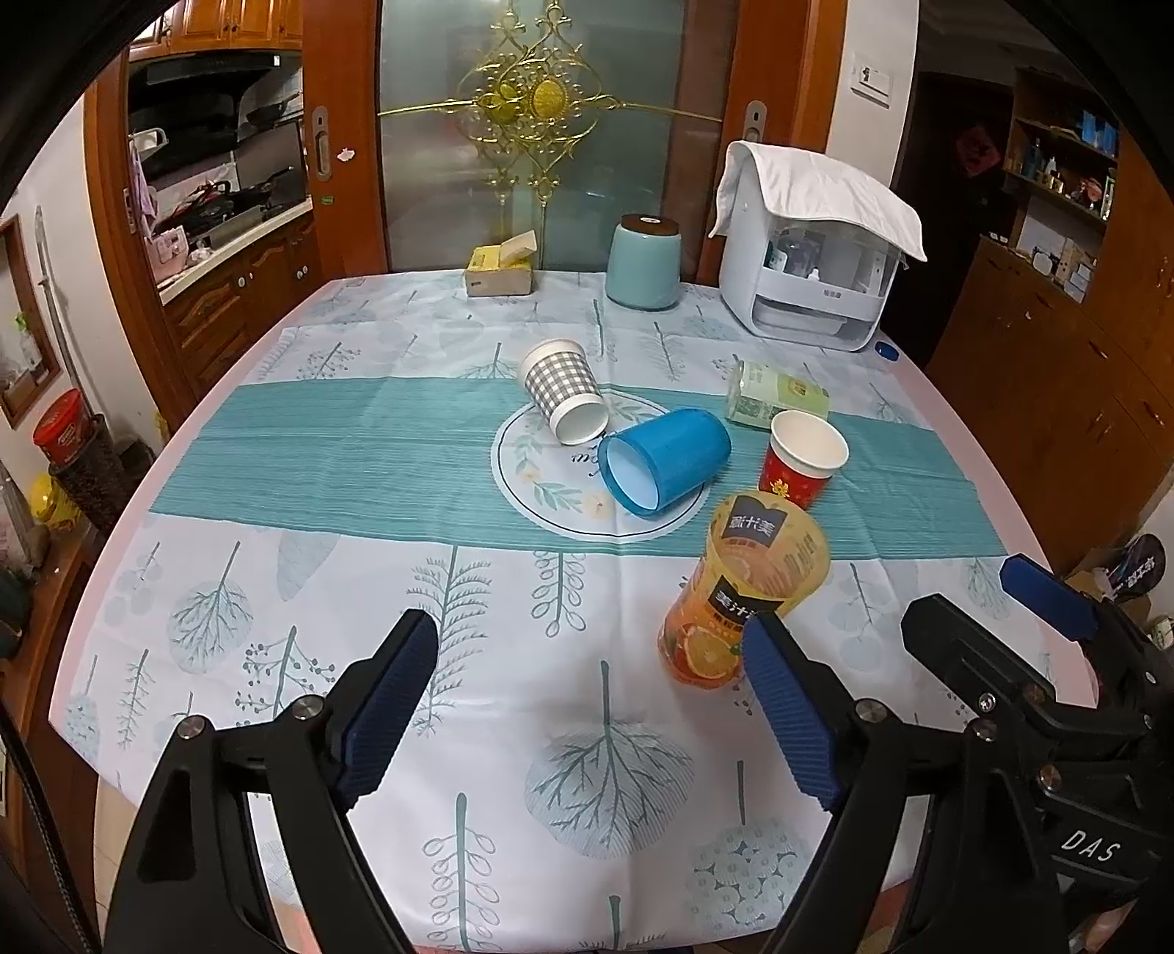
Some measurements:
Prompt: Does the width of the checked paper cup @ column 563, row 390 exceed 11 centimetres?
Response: nope

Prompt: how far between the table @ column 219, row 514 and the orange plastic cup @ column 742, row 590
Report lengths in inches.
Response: 17.3 inches

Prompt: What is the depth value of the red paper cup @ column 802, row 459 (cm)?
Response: 31.6 centimetres

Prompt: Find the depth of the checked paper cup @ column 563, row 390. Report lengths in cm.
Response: 38.6 centimetres

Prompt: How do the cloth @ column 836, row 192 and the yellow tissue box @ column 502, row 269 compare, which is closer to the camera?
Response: the cloth

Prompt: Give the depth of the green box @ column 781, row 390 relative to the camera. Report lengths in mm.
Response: 415 millimetres

